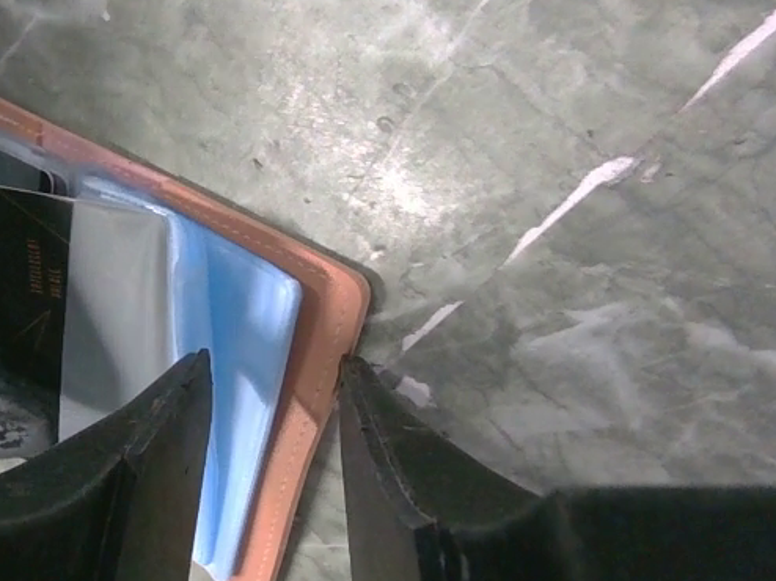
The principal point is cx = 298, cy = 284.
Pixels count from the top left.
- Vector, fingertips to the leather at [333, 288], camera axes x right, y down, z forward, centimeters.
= [1.3, -1.8, -0.3]
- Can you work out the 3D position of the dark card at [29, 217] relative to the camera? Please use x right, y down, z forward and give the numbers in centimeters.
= [-7.0, -1.7, 17.6]
